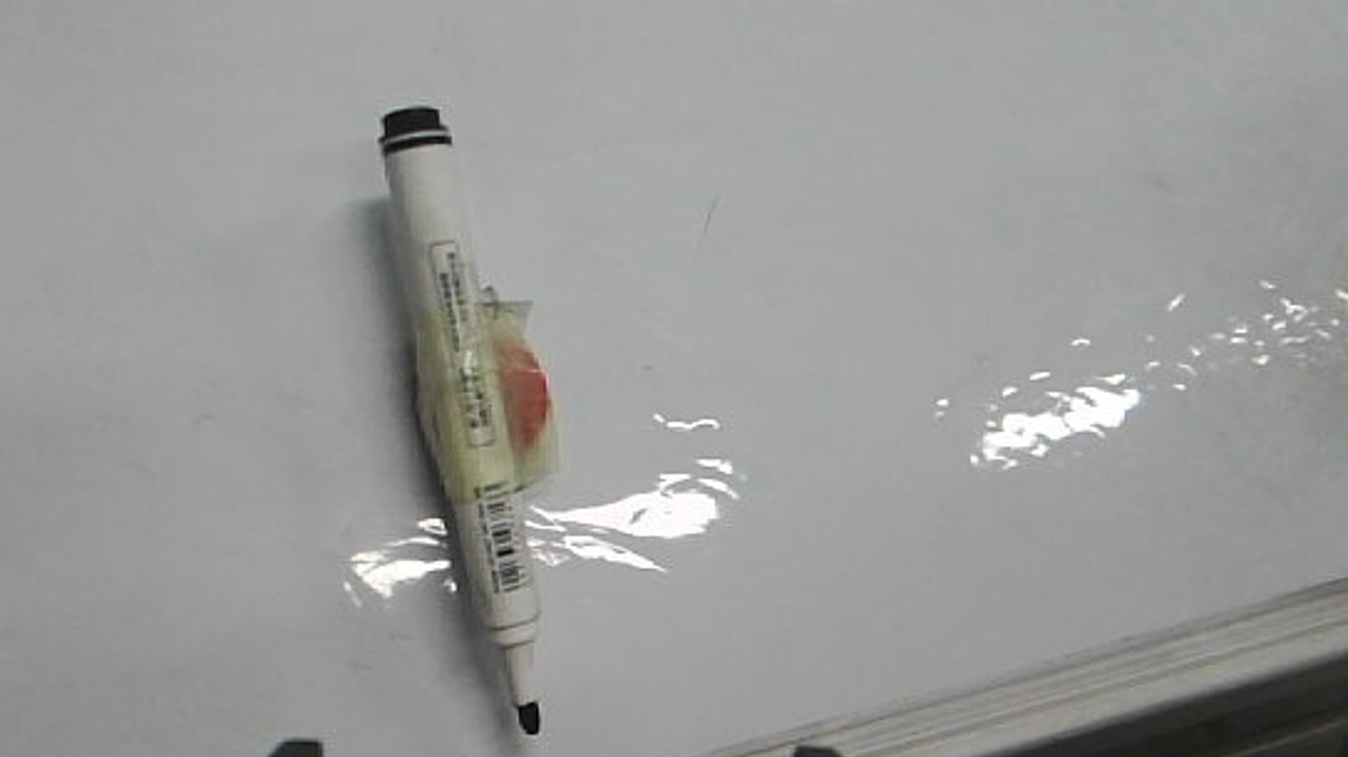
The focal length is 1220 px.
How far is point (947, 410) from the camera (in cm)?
31.5
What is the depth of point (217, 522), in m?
0.272
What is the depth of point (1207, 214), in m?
0.333
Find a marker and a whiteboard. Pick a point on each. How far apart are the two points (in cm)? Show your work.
Marker: pixel (458, 368), depth: about 26.2 cm
Whiteboard: pixel (927, 256), depth: about 31.3 cm
Difference in the image plane: about 12.0 cm
Depth difference = 31.3 - 26.2 = 5.1 cm
Distance = sqrt(difference in the image plane^2 + depth difference^2) = sqrt(12.0^2 + 5.1^2) = 13.0 cm
